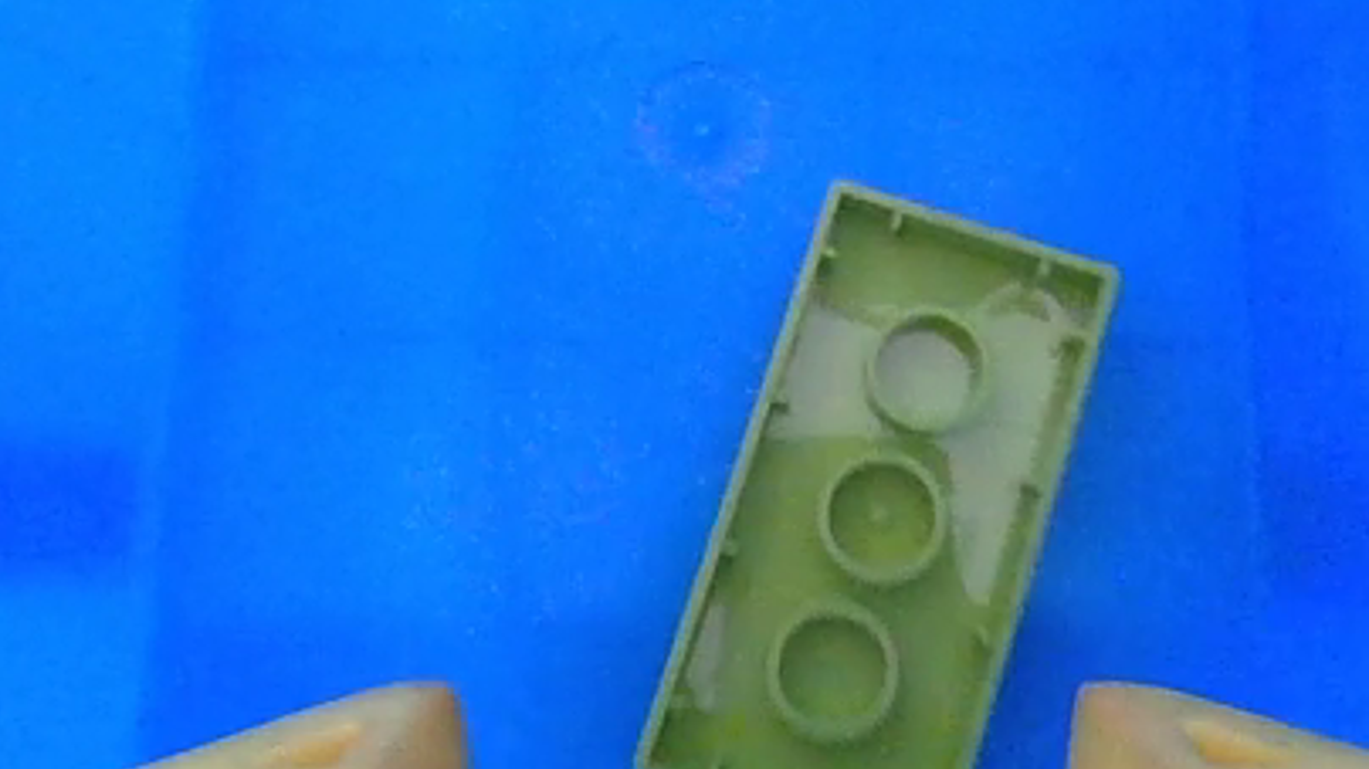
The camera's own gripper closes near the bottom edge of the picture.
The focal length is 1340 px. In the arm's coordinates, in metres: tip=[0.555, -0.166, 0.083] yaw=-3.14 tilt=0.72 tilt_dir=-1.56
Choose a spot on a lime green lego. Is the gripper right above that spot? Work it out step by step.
Lime green lego: pixel (845, 641)
Where the gripper would land: (765, 720)
Offset right in the image ≈ 0.009 m
Offset up in the image ≈ 0.008 m
Image right, in the arm's axes = (cos(yaw), sin(yaw)) = (cos(-3.14), sin(-3.14)) = (-1.000, -0.002)
Image up, in the arm's axes = (-sin(yaw), cos(yaw)) = (0.002, -1.000)
Move = offset right · image right + offset up · image up = 0.009 · (-1.000, -0.002) + 0.008 · (0.002, -1.000) = (-0.009, -0.008) m
Target = tip + move = (0.555, -0.166) + (-0.009, -0.008) = (0.546, -0.174) m
Distance to move = √((-0.009)² + (-0.008)²) = 0.012 m
Lined up (within 0.02 m)? 0.012 < 0.02, so yes
